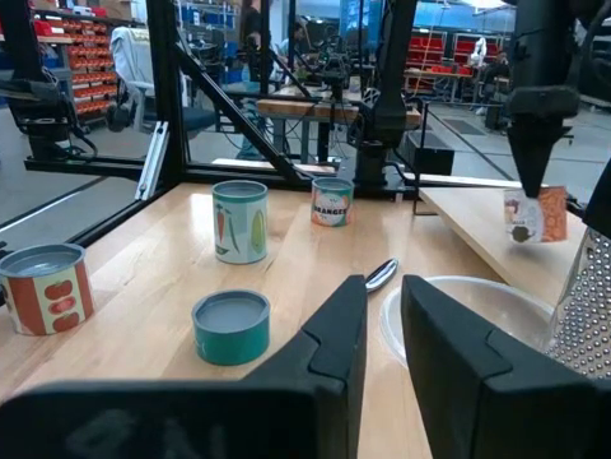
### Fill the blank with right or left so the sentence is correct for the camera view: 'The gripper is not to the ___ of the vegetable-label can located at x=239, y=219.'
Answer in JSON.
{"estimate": "left"}

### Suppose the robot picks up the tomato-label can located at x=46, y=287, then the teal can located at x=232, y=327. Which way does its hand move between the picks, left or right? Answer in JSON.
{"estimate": "right"}

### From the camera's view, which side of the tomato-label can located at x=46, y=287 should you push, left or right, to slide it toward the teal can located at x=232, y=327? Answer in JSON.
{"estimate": "left"}

